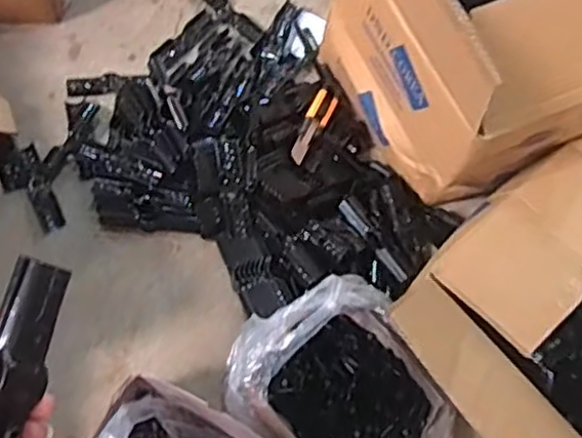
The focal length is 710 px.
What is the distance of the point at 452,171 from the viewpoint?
84.9 centimetres

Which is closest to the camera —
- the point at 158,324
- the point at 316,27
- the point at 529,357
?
the point at 529,357

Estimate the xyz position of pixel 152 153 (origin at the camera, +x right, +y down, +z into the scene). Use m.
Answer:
(-0.188, -0.088, 0.934)

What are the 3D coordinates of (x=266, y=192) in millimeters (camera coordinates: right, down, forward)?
(-34, -35, 927)

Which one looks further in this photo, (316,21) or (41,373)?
(316,21)

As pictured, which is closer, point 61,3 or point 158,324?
point 158,324

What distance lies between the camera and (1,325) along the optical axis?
35.5 cm

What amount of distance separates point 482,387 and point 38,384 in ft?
1.592

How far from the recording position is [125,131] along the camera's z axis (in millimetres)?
950

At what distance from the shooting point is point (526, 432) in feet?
2.332

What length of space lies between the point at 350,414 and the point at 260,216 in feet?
0.886

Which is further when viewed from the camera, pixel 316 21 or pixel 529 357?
pixel 316 21

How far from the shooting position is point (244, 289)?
2.940ft

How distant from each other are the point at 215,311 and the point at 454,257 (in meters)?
0.300

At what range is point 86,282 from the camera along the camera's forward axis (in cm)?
88.6

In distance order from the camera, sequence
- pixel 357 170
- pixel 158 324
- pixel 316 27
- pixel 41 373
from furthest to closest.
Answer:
pixel 316 27 > pixel 357 170 > pixel 158 324 > pixel 41 373

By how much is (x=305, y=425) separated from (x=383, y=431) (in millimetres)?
89

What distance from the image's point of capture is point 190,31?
1073 millimetres

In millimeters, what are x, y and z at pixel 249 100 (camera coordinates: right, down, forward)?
(-60, -167, 988)

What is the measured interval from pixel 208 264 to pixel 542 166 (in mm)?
441

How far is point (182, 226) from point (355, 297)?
261 mm

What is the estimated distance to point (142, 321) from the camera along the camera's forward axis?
2.911 feet

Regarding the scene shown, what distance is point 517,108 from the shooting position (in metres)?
0.790
